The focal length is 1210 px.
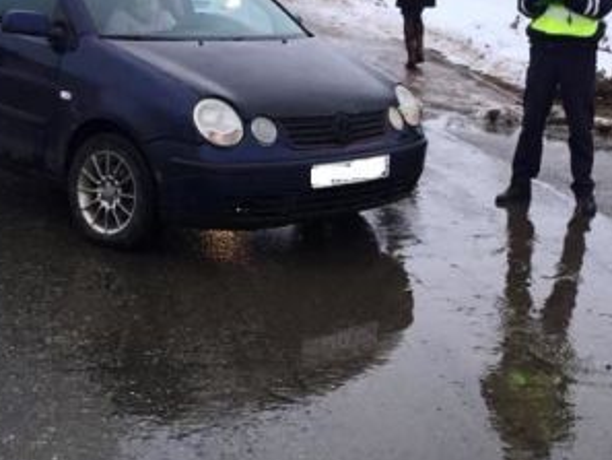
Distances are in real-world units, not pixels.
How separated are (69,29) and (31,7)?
1.55 feet

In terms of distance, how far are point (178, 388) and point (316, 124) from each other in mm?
2003

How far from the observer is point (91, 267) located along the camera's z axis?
20.2 ft

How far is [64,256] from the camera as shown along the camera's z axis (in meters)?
6.33

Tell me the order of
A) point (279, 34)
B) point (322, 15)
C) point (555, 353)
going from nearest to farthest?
point (555, 353), point (279, 34), point (322, 15)

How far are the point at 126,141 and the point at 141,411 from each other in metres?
2.12

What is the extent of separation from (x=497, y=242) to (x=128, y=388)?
2892mm

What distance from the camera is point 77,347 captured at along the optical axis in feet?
16.8

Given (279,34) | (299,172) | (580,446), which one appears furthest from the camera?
(279,34)

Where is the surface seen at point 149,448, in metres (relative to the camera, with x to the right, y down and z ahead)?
(-0.51, 0.73, 4.19)

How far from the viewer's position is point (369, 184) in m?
6.47

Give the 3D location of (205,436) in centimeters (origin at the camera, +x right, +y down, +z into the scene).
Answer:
(-34, 71, 430)

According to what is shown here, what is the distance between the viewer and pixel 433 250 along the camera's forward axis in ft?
21.9

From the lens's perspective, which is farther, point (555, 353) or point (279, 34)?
point (279, 34)

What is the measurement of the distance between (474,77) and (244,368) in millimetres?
9781

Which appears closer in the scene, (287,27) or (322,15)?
(287,27)

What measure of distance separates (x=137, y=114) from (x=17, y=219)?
1.24 m

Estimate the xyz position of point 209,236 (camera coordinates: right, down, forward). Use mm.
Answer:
(-526, 30, 6808)

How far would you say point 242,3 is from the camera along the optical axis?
759cm

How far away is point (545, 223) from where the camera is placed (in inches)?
292

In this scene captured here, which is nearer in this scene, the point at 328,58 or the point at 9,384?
the point at 9,384

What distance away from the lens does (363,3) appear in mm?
23235

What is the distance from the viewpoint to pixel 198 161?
5997 millimetres
